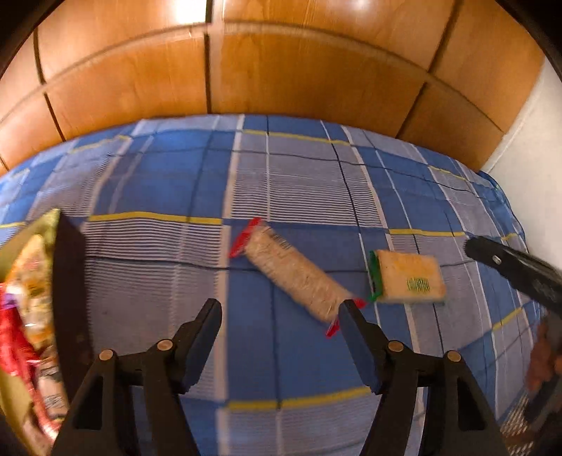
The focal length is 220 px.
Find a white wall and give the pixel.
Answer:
(527,147)

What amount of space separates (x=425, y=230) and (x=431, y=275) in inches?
3.07

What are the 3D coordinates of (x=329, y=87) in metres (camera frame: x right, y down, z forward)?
(0.085, -0.267, 0.286)

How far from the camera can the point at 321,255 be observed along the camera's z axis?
0.193m

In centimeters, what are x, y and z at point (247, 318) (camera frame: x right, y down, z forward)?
(-2.4, 5.5, 15.5)

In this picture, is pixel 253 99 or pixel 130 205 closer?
pixel 130 205

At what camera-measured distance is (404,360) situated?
0.204 feet

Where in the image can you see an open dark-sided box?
(70, 298)

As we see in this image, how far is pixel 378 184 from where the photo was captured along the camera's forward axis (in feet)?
0.844

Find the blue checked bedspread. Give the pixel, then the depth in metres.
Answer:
(316, 175), 0.245 metres

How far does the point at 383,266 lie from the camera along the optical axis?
17.6 centimetres

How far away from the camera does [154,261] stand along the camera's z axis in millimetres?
162

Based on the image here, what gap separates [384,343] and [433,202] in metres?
0.293

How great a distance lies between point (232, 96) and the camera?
0.294 metres

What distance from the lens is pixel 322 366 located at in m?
0.144

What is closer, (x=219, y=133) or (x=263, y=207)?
(x=263, y=207)

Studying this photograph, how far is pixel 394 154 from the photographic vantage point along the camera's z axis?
12.18 inches

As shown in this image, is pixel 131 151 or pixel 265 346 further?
pixel 131 151

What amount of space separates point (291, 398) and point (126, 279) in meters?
0.163

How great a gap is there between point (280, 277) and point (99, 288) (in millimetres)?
162
